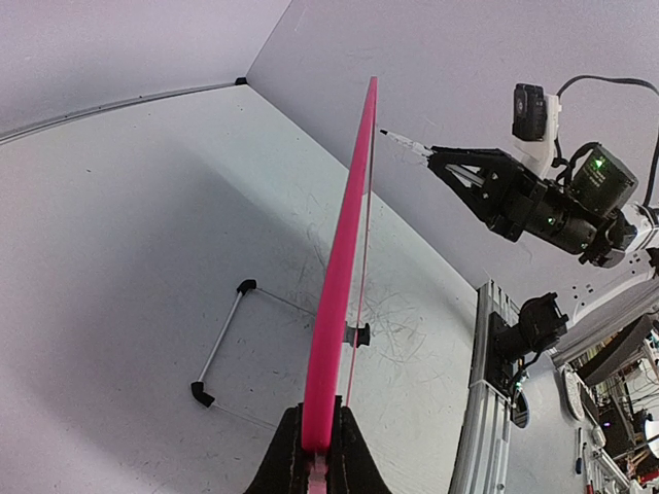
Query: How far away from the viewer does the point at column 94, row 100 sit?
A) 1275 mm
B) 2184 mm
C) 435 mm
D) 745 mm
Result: C
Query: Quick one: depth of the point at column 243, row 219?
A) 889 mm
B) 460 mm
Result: B
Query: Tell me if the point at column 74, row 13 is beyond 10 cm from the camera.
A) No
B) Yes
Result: B
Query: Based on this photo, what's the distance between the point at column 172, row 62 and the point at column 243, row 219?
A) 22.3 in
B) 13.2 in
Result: B
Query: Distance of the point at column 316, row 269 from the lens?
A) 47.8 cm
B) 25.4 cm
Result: A
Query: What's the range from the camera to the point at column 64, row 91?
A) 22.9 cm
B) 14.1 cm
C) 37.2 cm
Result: C
